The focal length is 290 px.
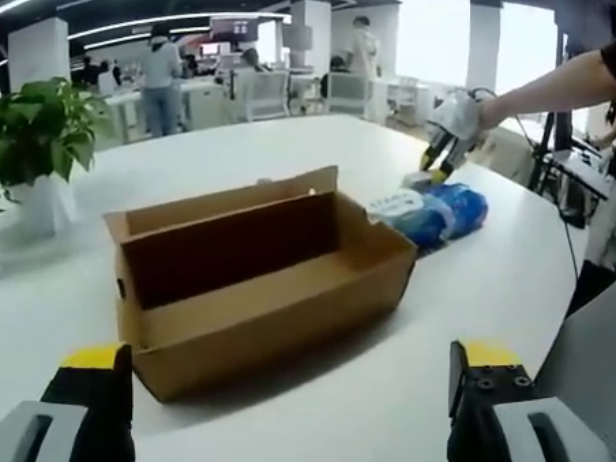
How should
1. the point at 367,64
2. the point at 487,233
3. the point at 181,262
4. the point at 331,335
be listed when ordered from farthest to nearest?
the point at 367,64, the point at 487,233, the point at 181,262, the point at 331,335

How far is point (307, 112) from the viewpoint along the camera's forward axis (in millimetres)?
3926

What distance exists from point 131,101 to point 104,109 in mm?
2805

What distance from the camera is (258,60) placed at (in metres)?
2.803

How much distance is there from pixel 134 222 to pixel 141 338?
0.753ft

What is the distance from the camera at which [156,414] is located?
0.199 meters

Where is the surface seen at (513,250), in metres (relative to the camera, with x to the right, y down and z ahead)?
(0.386, 0.039, 0.441)

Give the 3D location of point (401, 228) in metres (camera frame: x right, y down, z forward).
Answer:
(0.134, -0.003, 0.398)

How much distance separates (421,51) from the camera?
4492mm

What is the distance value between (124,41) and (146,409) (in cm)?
682.2

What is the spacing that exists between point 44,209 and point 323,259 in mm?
524

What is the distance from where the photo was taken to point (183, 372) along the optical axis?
20.0 cm

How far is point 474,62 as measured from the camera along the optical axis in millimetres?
3808

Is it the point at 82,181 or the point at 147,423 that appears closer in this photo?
the point at 147,423

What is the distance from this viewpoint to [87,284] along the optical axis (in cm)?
32.2

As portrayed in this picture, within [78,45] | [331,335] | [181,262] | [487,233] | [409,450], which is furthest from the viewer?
[78,45]

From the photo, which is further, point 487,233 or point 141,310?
point 487,233

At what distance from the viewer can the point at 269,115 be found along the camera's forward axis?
2.885 m

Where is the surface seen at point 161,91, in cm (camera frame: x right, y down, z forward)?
(-136.5, -131.3, 224.1)

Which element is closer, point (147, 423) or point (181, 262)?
point (147, 423)

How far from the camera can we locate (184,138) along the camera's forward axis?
0.924m

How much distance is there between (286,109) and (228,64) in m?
0.993

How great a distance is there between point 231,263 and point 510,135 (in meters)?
2.264
